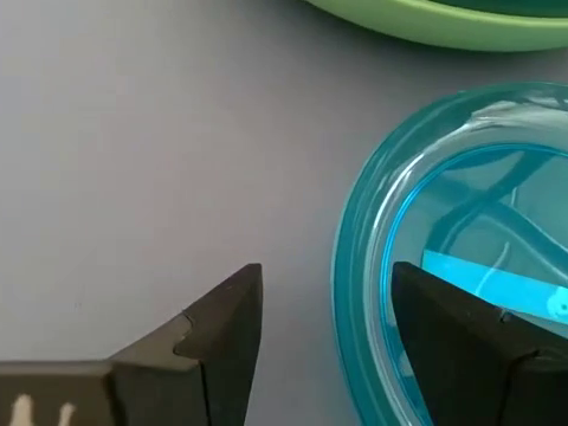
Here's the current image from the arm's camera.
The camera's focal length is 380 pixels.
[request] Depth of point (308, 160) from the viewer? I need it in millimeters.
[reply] Maybe 135 mm.
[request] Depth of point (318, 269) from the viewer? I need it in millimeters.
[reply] Maybe 122 mm.
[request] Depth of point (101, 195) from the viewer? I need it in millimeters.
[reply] Maybe 124 mm.
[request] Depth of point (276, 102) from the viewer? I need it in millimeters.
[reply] Maybe 143 mm.
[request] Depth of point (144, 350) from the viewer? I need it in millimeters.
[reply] Maybe 59 mm.
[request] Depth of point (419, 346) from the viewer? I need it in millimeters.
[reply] Maybe 86 mm.
